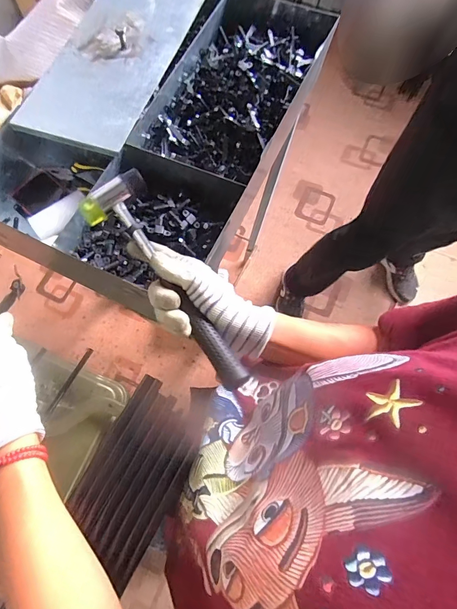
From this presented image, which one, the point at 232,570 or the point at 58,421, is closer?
the point at 232,570

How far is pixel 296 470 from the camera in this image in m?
0.221

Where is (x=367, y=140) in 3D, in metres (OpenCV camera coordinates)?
(0.616, -0.774, 1.871)

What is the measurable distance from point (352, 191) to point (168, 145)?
1.201 meters

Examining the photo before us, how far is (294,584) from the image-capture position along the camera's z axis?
0.168 meters

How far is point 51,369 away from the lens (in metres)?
1.119

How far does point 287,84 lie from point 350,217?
1.061 meters

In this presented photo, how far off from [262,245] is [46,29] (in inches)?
50.99

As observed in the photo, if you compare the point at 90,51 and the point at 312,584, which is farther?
the point at 90,51

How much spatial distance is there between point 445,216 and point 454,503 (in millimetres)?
834

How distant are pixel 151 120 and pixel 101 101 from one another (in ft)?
0.286

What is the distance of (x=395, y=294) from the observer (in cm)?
153.0

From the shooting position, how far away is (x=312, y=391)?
0.835 ft

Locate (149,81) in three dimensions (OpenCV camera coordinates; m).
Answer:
(-0.135, -0.356, 0.567)

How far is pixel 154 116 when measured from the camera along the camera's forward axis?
1.986 feet

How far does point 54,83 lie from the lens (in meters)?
0.563

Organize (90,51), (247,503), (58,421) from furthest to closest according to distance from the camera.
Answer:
(58,421) → (90,51) → (247,503)

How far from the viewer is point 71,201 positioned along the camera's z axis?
1.854ft

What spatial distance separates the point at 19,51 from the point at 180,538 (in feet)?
6.394

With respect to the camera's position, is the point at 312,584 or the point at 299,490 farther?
the point at 299,490

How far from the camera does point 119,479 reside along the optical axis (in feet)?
1.061

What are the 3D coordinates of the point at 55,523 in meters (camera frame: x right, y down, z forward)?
(-0.143, 0.179, 0.261)

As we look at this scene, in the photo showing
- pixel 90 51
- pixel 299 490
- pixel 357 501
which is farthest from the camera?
pixel 90 51
